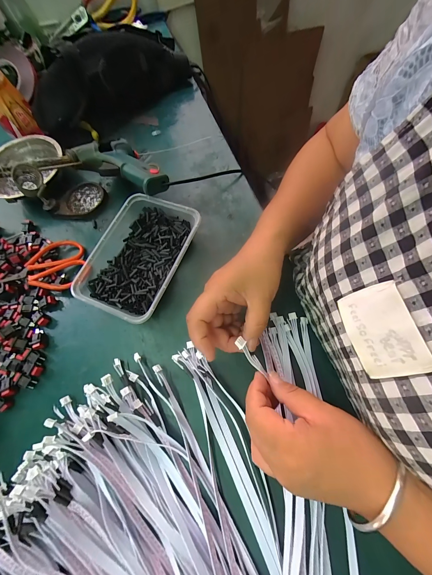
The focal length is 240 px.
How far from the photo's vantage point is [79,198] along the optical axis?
38.7cm

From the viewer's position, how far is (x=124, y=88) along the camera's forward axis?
0.423 meters

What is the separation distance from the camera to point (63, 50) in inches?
13.68

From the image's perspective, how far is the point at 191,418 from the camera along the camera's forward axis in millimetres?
265

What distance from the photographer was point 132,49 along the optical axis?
387mm

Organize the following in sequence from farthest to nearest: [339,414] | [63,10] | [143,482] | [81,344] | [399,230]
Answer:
[63,10] → [81,344] → [143,482] → [339,414] → [399,230]

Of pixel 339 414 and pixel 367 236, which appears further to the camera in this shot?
pixel 339 414

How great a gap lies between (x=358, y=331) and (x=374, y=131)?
0.152 metres

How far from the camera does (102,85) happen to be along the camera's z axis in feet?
1.361

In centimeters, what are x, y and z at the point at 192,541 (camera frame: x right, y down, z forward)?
(-2.1, 22.8, 21.4)

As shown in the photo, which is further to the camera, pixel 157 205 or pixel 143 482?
pixel 157 205

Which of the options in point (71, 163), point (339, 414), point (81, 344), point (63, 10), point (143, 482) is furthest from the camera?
point (63, 10)

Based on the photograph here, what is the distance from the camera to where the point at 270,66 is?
662 millimetres

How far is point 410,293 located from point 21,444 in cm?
39.7

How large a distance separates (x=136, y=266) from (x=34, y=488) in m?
0.242

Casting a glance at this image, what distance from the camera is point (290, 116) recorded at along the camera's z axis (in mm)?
855

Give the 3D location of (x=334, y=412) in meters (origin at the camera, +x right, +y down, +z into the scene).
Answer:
(0.094, 0.099, 0.189)

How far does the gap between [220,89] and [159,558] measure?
3.115ft

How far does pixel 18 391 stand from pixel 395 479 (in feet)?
1.257

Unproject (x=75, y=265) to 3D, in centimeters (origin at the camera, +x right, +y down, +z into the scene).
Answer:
(-20.4, -3.1, 34.5)

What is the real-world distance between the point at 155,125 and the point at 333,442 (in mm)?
520

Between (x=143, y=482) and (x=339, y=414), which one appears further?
(x=143, y=482)

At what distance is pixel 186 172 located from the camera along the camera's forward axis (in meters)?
0.396
